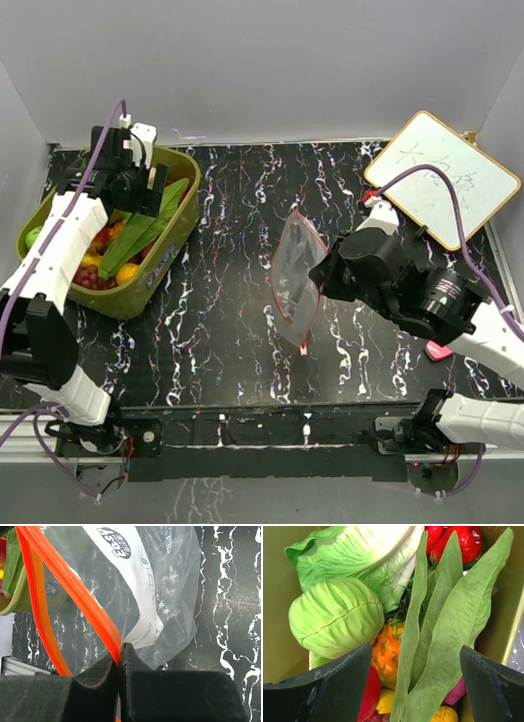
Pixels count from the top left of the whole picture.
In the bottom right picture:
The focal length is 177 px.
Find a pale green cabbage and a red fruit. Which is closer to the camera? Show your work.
Pale green cabbage: at (335, 615), depth ≈ 16.0 cm
Red fruit: at (468, 540), depth ≈ 21.2 cm
Compare the depths: 16.0 < 21.2
Closer: pale green cabbage
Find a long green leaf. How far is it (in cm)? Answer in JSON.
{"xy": [443, 628], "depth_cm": 15.6}
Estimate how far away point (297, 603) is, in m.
0.167
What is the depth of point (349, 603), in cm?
16.4
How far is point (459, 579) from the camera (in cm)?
17.1
